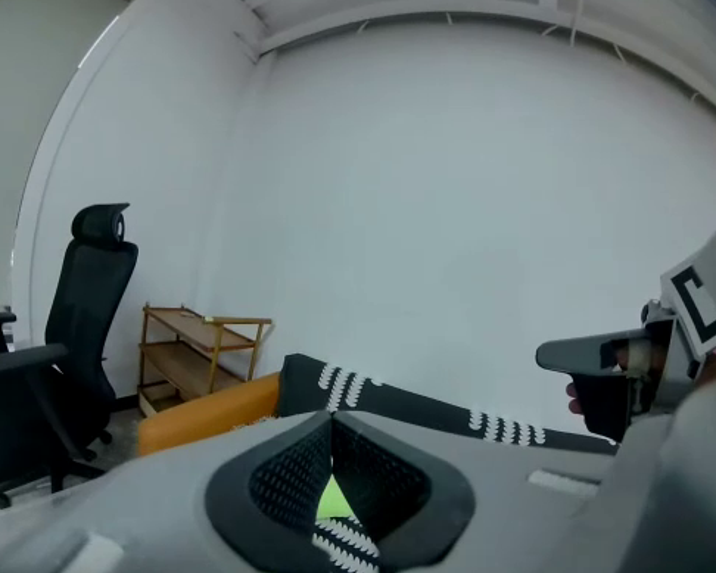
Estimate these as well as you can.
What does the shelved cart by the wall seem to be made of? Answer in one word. Wood
Between point column 230, row 204 and point column 454, row 427, which is further from where the shot was taken? point column 230, row 204
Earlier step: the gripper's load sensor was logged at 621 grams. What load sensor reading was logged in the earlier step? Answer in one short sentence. The logged load sensor reading was 621 grams.
Given point column 314, row 168 and point column 274, row 395, return the one closer to the camera. point column 274, row 395
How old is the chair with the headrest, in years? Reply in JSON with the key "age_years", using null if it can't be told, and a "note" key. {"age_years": null, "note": "The photo doesn't show how old the chair is."}
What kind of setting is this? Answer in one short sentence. It is an indoor room with plain white walls.
